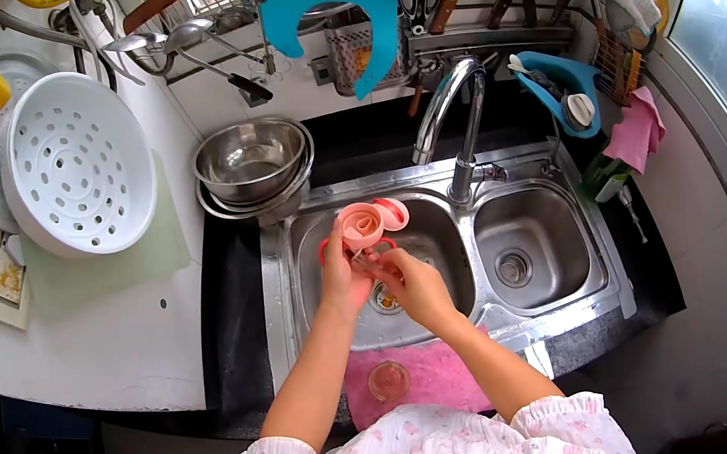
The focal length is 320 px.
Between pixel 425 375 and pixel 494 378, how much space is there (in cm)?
21.7

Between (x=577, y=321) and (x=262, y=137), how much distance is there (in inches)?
29.54

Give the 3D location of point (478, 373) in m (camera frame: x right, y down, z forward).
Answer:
(0.144, 0.181, 0.351)

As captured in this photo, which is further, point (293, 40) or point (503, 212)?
point (503, 212)

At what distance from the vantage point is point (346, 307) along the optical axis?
1.328 feet

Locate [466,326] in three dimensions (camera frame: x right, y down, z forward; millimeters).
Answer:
(127, 122, 368)

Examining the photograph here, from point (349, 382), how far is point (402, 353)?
0.11 meters

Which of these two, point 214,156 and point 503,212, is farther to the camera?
point 503,212

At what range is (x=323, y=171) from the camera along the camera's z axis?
753 millimetres

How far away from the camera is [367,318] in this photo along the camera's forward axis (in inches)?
30.69

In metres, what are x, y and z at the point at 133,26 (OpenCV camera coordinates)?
(-0.324, -0.290, 0.303)

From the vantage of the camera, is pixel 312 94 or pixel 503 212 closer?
pixel 312 94

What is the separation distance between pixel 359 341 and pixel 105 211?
2.042ft

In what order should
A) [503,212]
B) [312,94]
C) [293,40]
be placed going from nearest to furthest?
[293,40]
[312,94]
[503,212]

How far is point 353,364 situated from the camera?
21.93 inches

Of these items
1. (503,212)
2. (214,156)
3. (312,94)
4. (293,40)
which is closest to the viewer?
(293,40)

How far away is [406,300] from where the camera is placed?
40.9 cm

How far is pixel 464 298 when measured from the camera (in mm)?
718

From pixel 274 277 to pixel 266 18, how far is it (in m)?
0.49

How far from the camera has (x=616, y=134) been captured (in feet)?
1.55

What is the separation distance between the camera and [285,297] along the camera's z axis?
24.54 inches

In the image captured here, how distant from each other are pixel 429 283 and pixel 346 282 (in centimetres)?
10.8

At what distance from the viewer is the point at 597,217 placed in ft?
2.03
